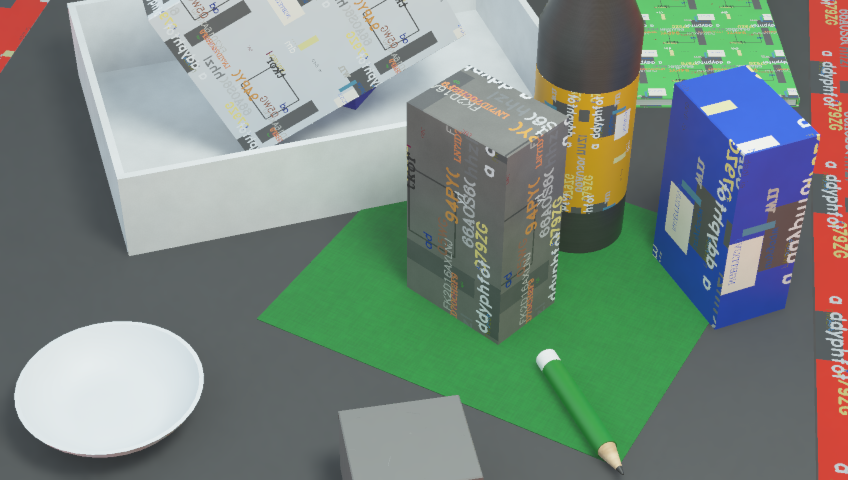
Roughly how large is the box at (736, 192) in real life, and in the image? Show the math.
Real size ≈ 18.8 cm
Edge pixels: (719, 327), (752, 70)
Size in the image = √((752 - 719)² + (327 - 70)²) = 259 px
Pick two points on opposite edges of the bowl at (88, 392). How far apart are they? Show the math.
Real size ≈ 12.6 cm
Edge pixels: (15, 405), (202, 374)
Size in the image = √((202 - 15)² + (405 - 374)²) = 190 px
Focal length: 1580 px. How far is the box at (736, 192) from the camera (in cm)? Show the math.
Depth = focal length · real size / size in the image = 1580 · 18.8 / 259 = 114.7 cm
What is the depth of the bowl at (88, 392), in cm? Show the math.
Depth = focal length · real size / size in the image = 1580 · 12.6 / 190 = 104.8 cm
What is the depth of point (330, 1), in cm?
123.2
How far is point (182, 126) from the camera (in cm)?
135.0
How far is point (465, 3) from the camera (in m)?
1.488
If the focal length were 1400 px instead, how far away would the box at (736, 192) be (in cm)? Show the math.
Depth = focal length · real size / size in the image = 1400 · 18.8 / 259 = 101.6 cm
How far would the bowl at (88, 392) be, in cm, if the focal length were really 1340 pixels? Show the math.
Depth = focal length · real size / size in the image = 1340 · 12.6 / 190 = 88.9 cm
